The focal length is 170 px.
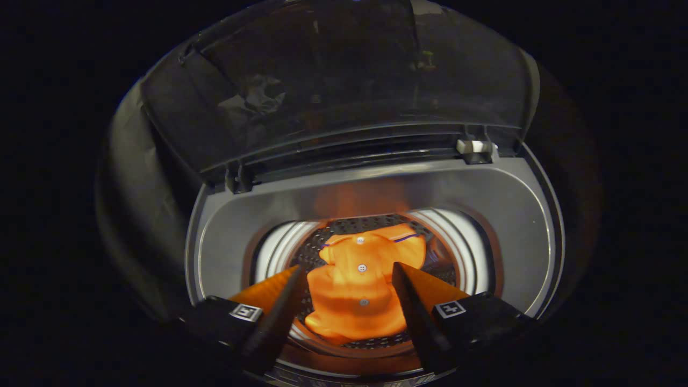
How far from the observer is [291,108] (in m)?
0.151

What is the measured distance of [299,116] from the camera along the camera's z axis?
0.160 metres

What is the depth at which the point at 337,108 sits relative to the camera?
15.5 cm
